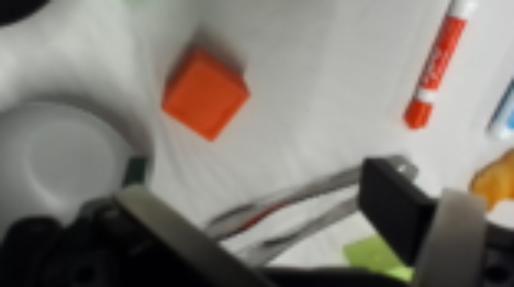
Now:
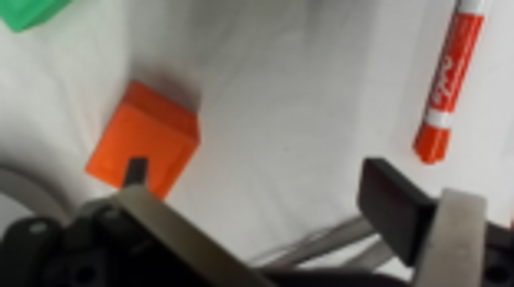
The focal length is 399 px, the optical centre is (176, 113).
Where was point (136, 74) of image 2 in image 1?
[198, 40]
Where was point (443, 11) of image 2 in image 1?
[436, 12]
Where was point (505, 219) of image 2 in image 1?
[466, 178]
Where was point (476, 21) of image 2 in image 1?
[460, 23]
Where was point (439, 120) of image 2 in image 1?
[426, 96]
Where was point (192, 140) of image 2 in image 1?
[244, 92]
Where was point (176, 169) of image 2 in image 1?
[229, 113]
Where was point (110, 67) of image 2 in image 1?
[180, 33]
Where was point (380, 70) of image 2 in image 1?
[385, 54]
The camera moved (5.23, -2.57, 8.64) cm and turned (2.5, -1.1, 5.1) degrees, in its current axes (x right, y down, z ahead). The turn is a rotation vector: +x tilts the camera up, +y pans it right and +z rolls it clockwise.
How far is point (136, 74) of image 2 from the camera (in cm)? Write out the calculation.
Match in image 1: (198, 40)
Lens distortion: small
With the camera's turn undone = (198, 40) rotated by (-2.5, 1.1, -5.1) degrees = (200, 56)
Disparity in x = 200 - 136 = 64 px
Pixels from centre = 200 - 176 = 24 px
Depth = (focal length * move right - pixels from centre * move ahead) / disparity = (399 * 5.23 - 24 * 8.64) / 64 = (2086.77 - 207.36) / 64 = 1879.41 / 64 = 29.4 cm
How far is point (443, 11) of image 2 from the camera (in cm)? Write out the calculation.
Match in image 1: (436, 12)
Lens distortion: small
With the camera's turn undone = (436, 12) rotated by (-2.5, 1.1, -5.1) degrees = (435, 6)
Disparity in x = 435 - 443 = -8 px, too small to triangulate
Depth ≈ 26.7 cm
